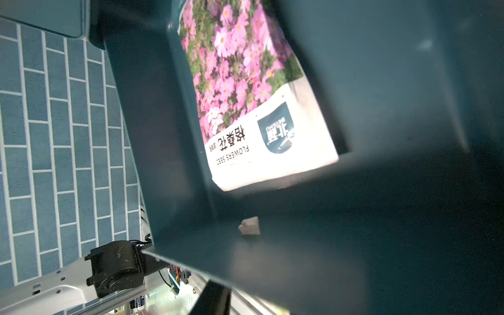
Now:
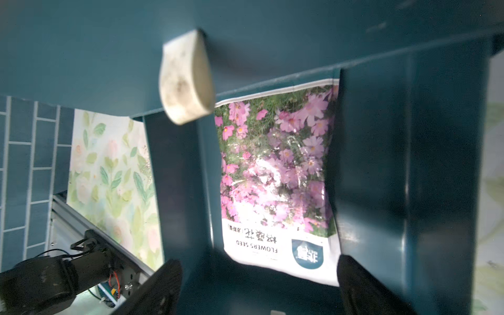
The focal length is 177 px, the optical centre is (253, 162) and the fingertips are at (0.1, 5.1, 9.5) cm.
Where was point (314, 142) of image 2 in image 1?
out of view
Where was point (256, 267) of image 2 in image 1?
[243, 188]
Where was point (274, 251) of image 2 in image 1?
[246, 150]
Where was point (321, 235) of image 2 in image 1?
[279, 86]
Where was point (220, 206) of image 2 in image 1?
[201, 133]
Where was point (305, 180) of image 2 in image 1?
[248, 27]
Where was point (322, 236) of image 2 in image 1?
[280, 85]
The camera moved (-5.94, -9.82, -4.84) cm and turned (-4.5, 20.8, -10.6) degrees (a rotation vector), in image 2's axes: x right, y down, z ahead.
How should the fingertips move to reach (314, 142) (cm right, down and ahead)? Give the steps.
Same point in image 1: out of view, so can't triangulate
Depth ≈ 12.9 cm
Right of the camera = (x - centre x) · depth / focal length = (314 - 253) · 12.9 / 177 = 4.4 cm
Down from the camera = (y - centre y) · depth / focal length = (142 - 162) · 12.9 / 177 = -1.5 cm
From the fingertips = (right, down, depth) - fingertips = (4.4, -1.5, 12.9) - (0.1, 5.1, 9.5) = (4.3, -6.6, 3.4) cm
Between the fingers? no
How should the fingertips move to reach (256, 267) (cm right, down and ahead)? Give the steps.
Same point in image 1: (243, 188)
Lens distortion: small
Corrected for the turn = (243, 188) rotated by (4.5, -20.8, 10.6) degrees = (171, 167)
Shift in y = 167 - 267 = -100 px
Pixels from centre = 167 - 162 = 5 px
Depth = (focal length · move down - pixels from centre · move ahead) / shift = (177 · (-9.82) - 5 · (-4.84)) / (-100) = (-1738.14 - (-24.2)) / (-100) = -1713.94 / (-100) = 17.1 cm
Right of the camera ≈ 0.3 cm
Down from the camera ≈ 9.4 cm
From the fingertips = (right, down, depth) - fingertips = (0.3, 9.4, 17.1) - (0.1, 5.1, 9.5) = (0.2, 4.3, 7.6) cm
Between the fingers? no
